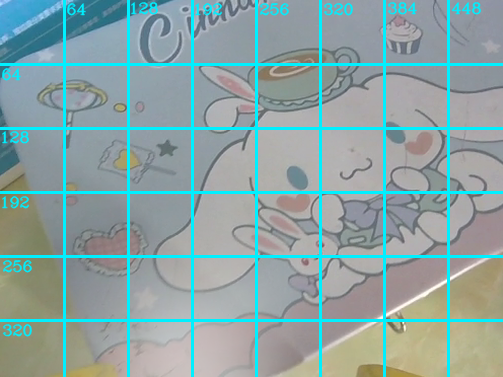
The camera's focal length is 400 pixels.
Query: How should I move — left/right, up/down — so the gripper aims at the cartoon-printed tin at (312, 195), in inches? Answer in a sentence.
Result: You'd go 0.9 inches right and 1.0 inches up.
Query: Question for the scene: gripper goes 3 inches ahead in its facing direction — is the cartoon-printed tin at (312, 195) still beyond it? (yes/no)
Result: no
